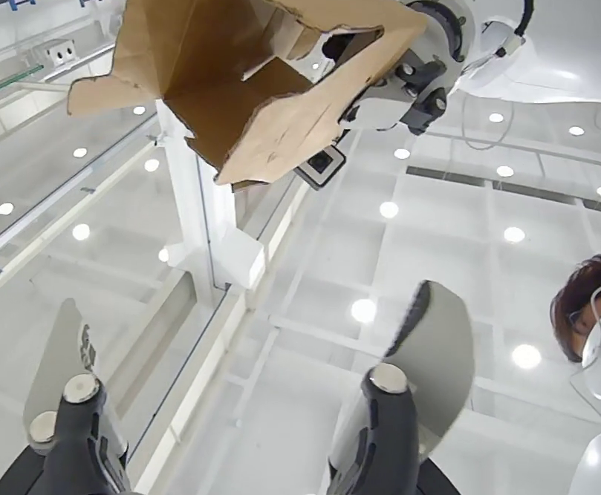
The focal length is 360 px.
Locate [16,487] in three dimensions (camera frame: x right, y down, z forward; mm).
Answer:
(-61, 52, 62)

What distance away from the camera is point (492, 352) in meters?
3.800

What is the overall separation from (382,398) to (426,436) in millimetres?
13

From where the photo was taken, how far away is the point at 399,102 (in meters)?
0.229

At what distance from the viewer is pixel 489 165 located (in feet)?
16.871

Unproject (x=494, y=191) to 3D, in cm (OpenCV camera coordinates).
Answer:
(244.4, -71.6, 498.9)

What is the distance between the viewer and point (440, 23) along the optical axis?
268 mm

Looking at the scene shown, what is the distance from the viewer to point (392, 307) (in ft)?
13.398

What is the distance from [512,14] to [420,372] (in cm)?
32.3

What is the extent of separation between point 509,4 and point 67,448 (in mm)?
384

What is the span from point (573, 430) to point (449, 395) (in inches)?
172.00

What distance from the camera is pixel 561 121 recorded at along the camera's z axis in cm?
517.9

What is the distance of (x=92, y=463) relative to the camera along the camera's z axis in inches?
2.36

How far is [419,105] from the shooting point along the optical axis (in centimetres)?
24.1
